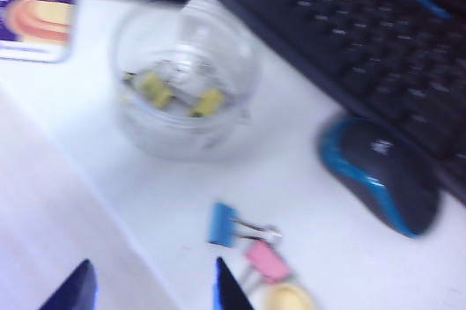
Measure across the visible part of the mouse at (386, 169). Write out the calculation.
True size ≈ 5.3 cm
Edges: (359, 198), (410, 144)
Size in pixels = √((410 - 359)² + (198 - 144)²) = 74 px
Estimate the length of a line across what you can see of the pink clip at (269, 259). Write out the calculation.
True size ≈ 1.7 cm
Edges: (257, 270), (277, 253)
Size in pixels = √((277 - 257)² + (270 - 253)²) = 26 px
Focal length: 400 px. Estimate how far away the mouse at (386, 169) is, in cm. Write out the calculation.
Depth = focal length × true size / size in pixels = 400 × 5.3 / 74 = 28.6 cm
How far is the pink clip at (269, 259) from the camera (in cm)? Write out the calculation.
Depth = focal length × true size / size in pixels = 400 × 1.7 / 26 = 26.2 cm
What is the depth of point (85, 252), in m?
0.309
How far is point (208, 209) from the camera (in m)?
0.281
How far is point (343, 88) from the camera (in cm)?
32.7
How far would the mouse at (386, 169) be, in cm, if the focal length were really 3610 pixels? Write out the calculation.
Depth = focal length × true size / size in pixels = 3610 × 5.3 / 74 = 258.6 cm
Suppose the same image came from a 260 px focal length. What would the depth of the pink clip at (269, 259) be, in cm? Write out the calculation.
Depth = focal length × true size / size in pixels = 260 × 1.7 / 26 = 17.0 cm
